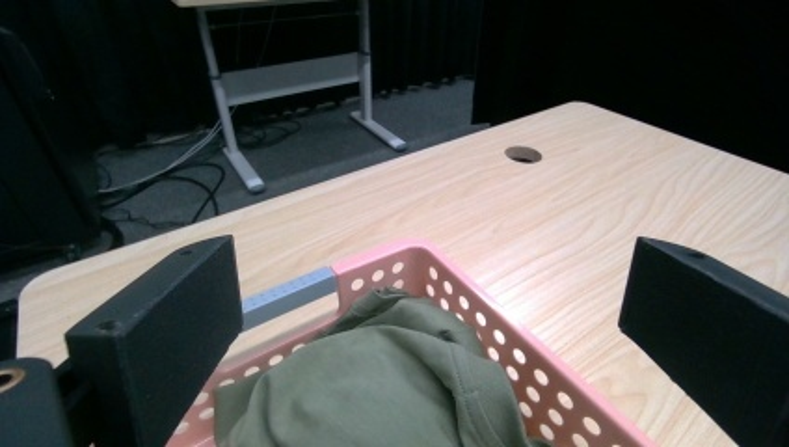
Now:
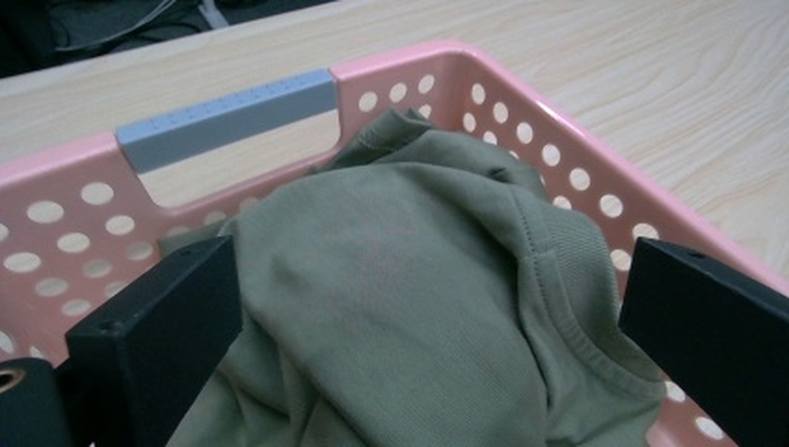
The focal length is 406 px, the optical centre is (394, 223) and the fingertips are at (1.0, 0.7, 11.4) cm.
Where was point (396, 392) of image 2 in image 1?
out of view
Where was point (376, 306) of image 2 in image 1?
[360, 436]
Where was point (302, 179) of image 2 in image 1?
[313, 342]
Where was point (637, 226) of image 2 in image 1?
[536, 371]
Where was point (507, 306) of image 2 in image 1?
[451, 432]
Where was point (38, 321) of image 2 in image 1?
out of view
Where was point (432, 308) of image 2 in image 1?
[397, 436]
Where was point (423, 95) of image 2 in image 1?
[396, 275]
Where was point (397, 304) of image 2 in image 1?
[374, 434]
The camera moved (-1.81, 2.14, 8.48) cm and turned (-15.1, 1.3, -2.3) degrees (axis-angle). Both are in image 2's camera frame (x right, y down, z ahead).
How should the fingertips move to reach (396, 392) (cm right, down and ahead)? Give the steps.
In image 1: out of view, so can't triangulate
Depth: about 11.0 cm
Right of the camera = (x - centre x) * depth / focal length = (396 - 394) * 11.0 / 406 = 0.1 cm
Down from the camera = (y - centre y) * depth / focal length = (392 - 223) * 11.0 / 406 = 4.6 cm
Offset = (right, down, depth) - fingertips = (0.1, 4.6, 11.0) - (1.0, 0.7, 11.4) = (-0.9, 3.9, -0.4) cm
Between the fingers? no
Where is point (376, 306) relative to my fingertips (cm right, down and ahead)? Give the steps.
In image 1: (360, 436)
Lens distortion: small
Without the rotation = (360, 436) rotated by (15.1, -1.3, 2.3) degrees = (349, 312)
Shift in x = 349 - 376 = -27 px
Pixels from centre = 349 - 394 = -45 px
Depth = (focal length * move right - pixels from centre * move ahead) / shift = (406 * (-1.81) - (-45) * 8.48) / (-27) = (-734.86 - (-381.6)) / (-27) = -353.26 / (-27) = 13.1 cm
Right of the camera = (x - centre x) * depth / focal length = (376 - 394) * 13.1 / 406 = -0.6 cm
Down from the camera = (y - centre y) * depth / focal length = (306 - 223) * 13.1 / 406 = 2.7 cm
Offset = (right, down, depth) - fingertips = (-0.6, 2.7, 13.1) - (1.0, 0.7, 11.4) = (-1.6, 2.0, 1.7) cm
Between the fingers? no
